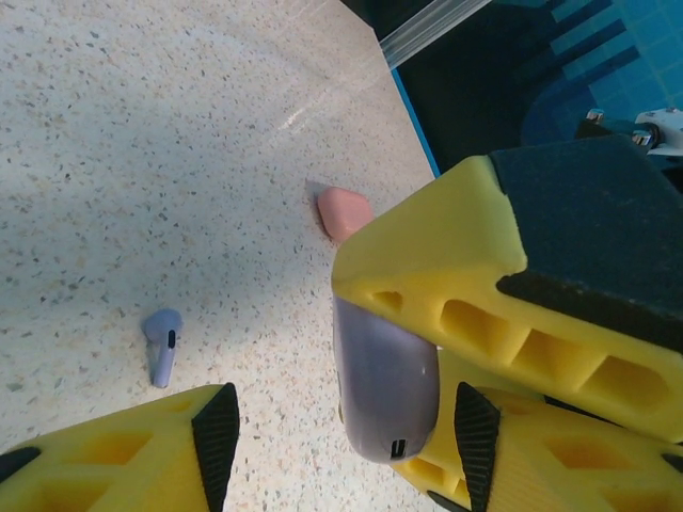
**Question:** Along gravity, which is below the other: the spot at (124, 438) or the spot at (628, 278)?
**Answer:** The spot at (124, 438).

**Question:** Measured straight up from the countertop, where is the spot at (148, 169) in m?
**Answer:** Approximately 0.000 meters.

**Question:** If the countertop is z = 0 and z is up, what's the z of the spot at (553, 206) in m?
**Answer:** Approximately 0.165 meters.

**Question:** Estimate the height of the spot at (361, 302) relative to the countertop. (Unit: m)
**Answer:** Approximately 0.128 meters.

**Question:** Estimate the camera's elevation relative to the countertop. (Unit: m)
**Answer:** Approximately 0.169 meters.

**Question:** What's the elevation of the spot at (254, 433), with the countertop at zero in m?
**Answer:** Approximately 0.000 meters.

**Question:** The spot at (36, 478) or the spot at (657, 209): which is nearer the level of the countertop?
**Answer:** The spot at (36, 478).

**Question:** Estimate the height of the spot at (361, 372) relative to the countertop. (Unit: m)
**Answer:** Approximately 0.122 meters.

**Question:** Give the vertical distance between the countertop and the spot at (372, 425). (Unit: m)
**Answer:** Approximately 0.120 meters.

